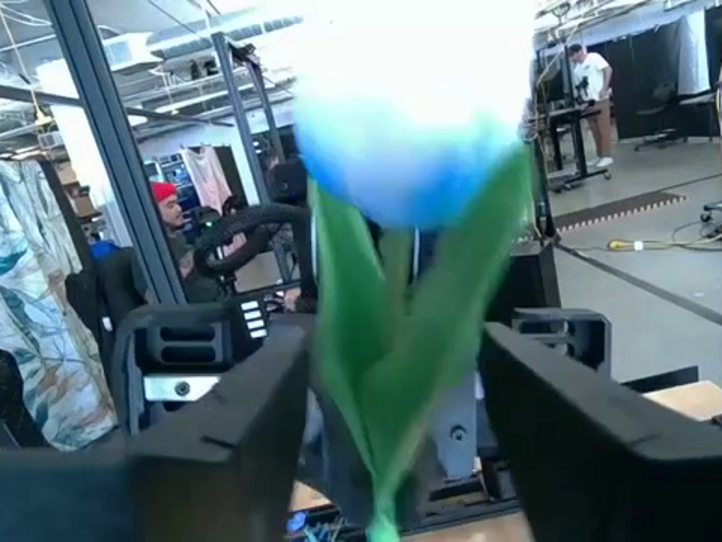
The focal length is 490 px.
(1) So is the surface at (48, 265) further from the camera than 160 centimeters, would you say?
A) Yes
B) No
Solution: A)
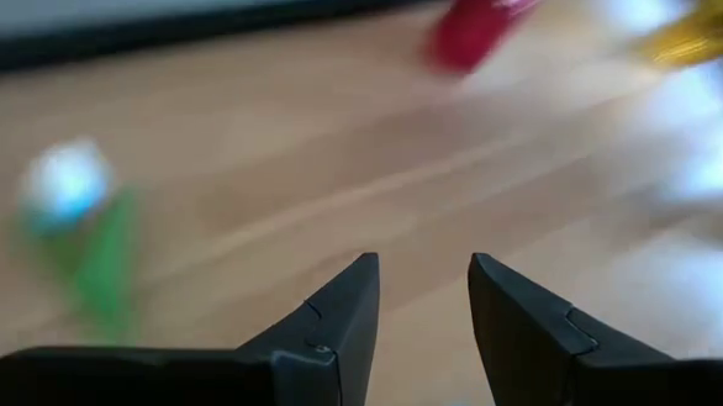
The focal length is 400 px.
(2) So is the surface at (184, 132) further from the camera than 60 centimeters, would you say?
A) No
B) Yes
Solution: A)
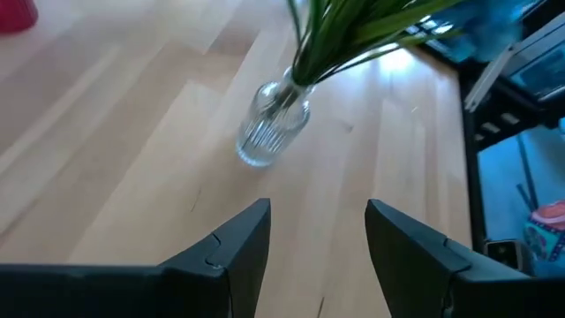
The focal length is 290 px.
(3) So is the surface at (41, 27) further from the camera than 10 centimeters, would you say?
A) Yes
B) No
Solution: A)
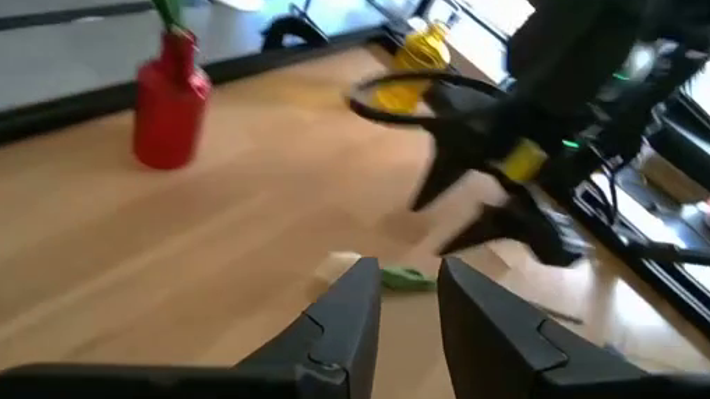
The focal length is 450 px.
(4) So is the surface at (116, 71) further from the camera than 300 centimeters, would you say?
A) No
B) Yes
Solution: A)
